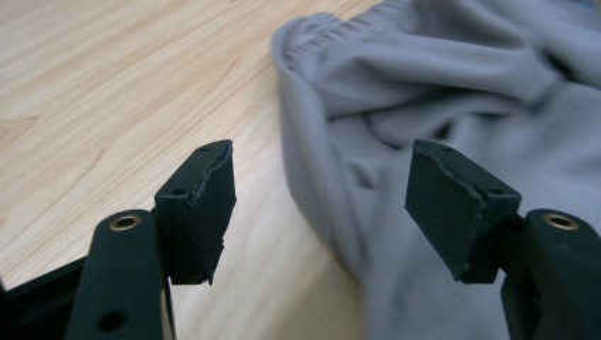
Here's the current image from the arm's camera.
Say whether the spot at (46, 244) is located less than 300mm from the camera that shot this. (Y/N)
Answer: Y
the spot at (289, 170) further than 100mm from cam
(Y/N)
Answer: Y
how far away is the spot at (114, 251) from the camera in this shot
[millimetres]
Answer: 62
What's the z-distance of the spot at (214, 24) from the camera, in millimetres?
Answer: 251
Straight-line distance, the spot at (389, 125) to the spot at (46, 244), in millimetres?
Answer: 206
Report the depth value at the spot at (389, 125). [millimetres]
Answer: 193
From where the camera stands, is the spot at (87, 85) or the spot at (77, 228) closer?
Answer: spot at (77, 228)
